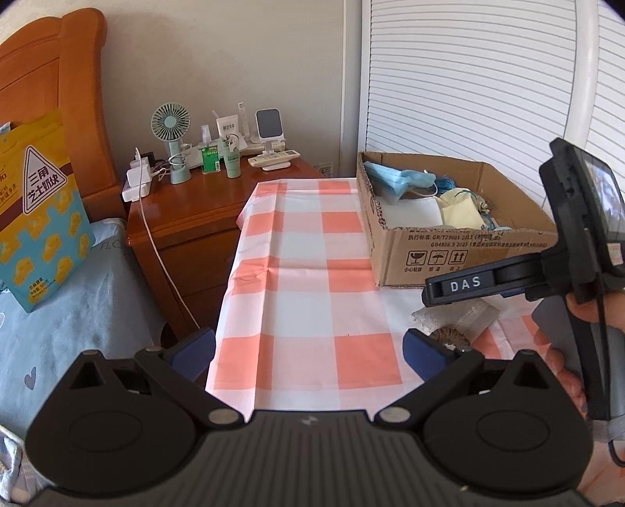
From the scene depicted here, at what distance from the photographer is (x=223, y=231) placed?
60.3cm

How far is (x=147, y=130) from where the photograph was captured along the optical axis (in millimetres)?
734

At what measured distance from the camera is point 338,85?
924mm

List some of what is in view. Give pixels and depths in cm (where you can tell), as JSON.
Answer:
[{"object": "yellow bag", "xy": [35, 218]}, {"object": "wooden nightstand", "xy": [188, 218], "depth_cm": 55.2}, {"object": "brown hair ring", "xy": [449, 337]}, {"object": "small fan", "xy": [172, 129], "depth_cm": 62.0}]

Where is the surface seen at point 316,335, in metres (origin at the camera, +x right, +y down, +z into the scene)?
(0.007, 0.070, 0.270)

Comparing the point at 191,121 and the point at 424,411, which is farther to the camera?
the point at 191,121

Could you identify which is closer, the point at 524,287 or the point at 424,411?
the point at 424,411

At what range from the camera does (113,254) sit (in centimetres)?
50.3

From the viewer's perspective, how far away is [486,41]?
0.438 metres

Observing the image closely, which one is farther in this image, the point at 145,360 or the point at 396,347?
the point at 396,347

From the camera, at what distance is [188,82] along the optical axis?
708 mm

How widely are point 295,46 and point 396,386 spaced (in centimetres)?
100.0

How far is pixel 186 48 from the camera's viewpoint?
2.091 ft

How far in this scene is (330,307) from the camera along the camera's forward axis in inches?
11.68

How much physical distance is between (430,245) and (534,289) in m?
0.135

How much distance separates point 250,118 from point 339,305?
80.5 centimetres

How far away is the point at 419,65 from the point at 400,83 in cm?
10.3

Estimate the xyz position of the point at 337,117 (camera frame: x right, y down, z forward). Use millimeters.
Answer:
(107, -547, 1005)
